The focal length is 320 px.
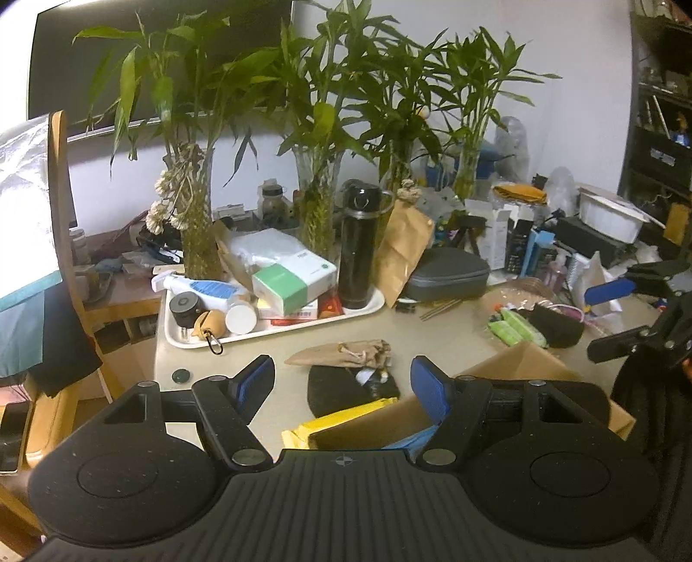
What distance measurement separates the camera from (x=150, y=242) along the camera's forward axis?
0.78 metres

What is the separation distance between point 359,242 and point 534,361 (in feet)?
1.21

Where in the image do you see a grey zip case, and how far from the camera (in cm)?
(447, 275), 63.2 cm

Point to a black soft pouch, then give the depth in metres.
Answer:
(346, 389), 0.411 metres

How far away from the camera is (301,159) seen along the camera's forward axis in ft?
2.01

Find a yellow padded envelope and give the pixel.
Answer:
(341, 417)

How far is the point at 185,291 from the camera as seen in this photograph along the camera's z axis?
0.56 metres

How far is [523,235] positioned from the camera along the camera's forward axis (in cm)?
73.8

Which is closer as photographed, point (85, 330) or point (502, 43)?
point (85, 330)

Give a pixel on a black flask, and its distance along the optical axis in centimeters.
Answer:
(361,247), 58.6 centimeters

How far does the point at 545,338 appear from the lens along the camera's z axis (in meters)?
0.54

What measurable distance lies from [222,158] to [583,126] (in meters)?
1.51

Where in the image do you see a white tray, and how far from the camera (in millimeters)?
(277, 331), 544 millimeters

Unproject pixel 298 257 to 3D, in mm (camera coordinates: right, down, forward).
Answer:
(-86, -59, 613)

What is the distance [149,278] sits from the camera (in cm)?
82.1

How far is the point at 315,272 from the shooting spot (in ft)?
1.90

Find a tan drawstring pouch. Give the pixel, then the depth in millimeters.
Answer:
[341,355], 423 millimeters

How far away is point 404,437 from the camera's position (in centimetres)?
26.3

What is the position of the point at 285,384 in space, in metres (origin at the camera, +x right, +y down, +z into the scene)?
(-0.087, 0.145, 0.465)

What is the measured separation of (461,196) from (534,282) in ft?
1.14

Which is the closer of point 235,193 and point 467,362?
point 467,362

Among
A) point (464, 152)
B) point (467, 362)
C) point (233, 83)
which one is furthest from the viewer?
point (464, 152)

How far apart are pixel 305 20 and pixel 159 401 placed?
4.090 feet
